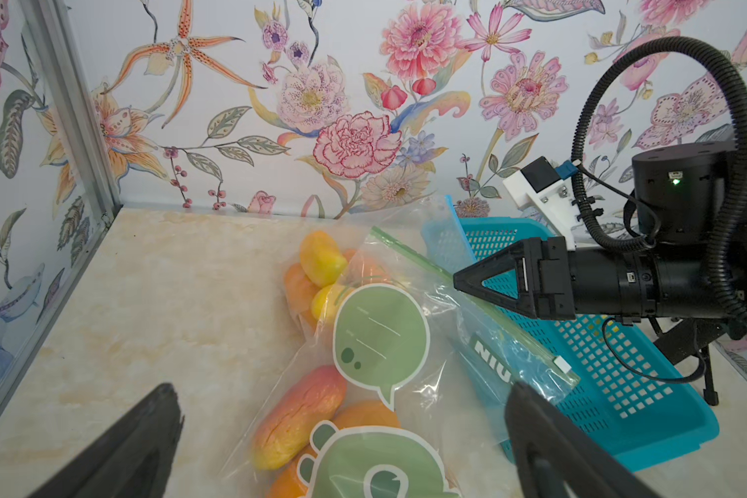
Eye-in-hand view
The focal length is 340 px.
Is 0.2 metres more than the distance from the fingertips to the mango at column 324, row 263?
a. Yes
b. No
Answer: b.
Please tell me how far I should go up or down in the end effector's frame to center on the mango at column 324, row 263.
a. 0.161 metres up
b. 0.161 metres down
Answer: b.
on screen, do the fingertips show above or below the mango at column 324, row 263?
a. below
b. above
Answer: a.
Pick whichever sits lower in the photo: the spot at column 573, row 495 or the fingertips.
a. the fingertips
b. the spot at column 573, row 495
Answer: b.
